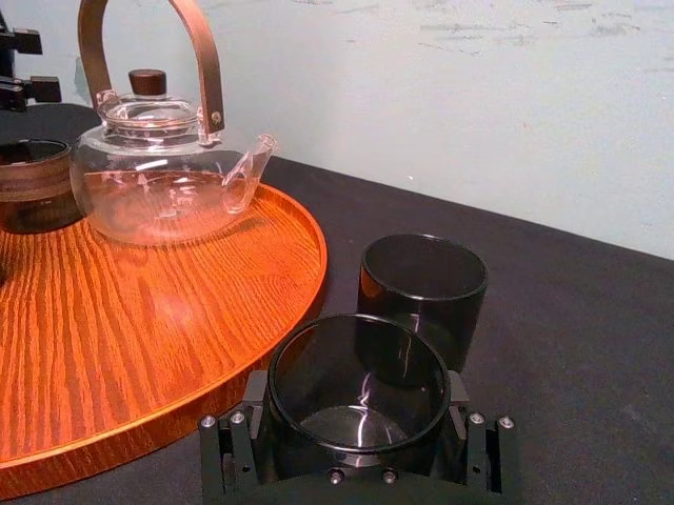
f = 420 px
Now determine: point column 264, row 358 or point column 411, row 270, which is farther from the camera?
I think point column 411, row 270.
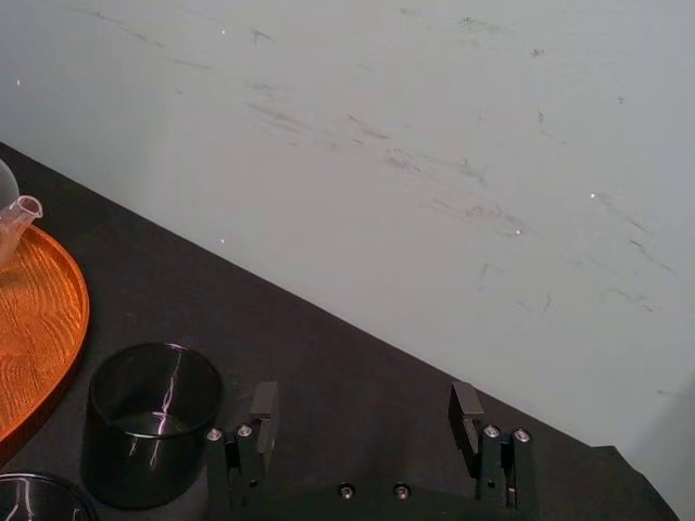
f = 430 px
Now determine: point column 96, row 280 or point column 91, row 117, which is farther from the camera?
I think point column 91, row 117.
